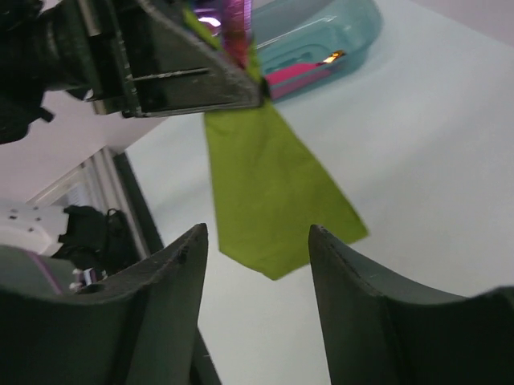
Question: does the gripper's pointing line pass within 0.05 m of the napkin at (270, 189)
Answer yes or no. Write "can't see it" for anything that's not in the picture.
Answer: Yes

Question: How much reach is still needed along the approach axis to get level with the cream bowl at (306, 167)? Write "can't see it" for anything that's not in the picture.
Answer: can't see it

